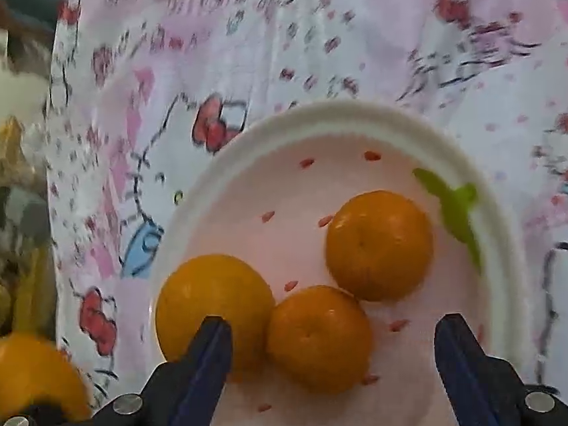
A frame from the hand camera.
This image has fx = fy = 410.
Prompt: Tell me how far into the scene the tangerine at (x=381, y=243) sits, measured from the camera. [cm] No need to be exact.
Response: Somewhere near 15 cm.

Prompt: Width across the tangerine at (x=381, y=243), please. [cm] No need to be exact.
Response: My estimate is 4 cm.

